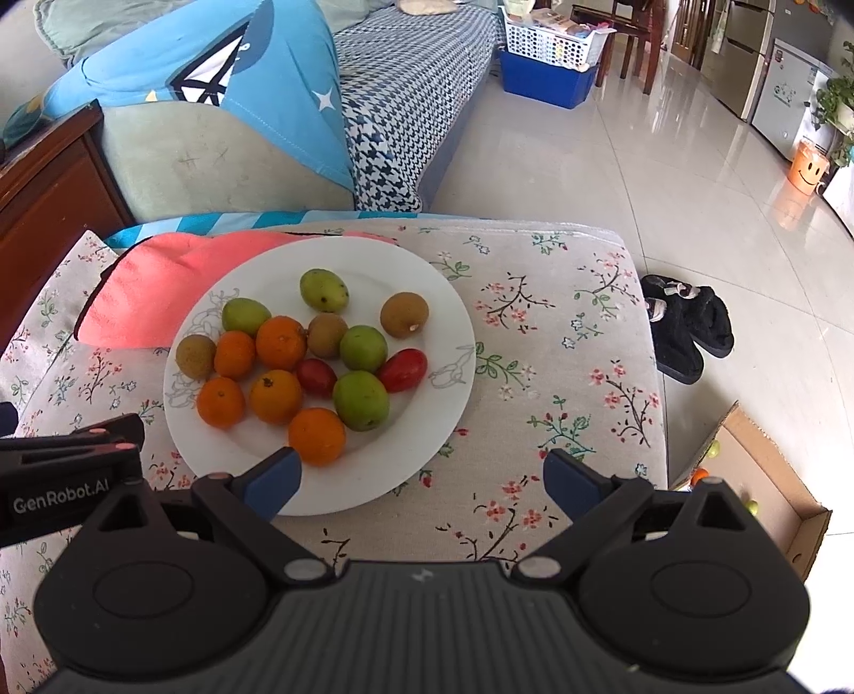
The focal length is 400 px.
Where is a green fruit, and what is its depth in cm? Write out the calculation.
Pixel: (361, 401)
Edge pixels: (347, 373), (374, 427)
Apparent size = √((374 - 347)² + (427 - 373)²) = 60 px
True size ≈ 3.2 cm
Distance = focal length × true size / apparent size = 400 × 3.2 / 60 = 21.3 cm
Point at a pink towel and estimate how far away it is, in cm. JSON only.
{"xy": [144, 299], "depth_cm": 26.9}
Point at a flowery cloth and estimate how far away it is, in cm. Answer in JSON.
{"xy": [561, 342], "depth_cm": 26.2}
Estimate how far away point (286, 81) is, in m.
0.263
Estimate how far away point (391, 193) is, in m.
0.487
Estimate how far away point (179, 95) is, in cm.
26.6
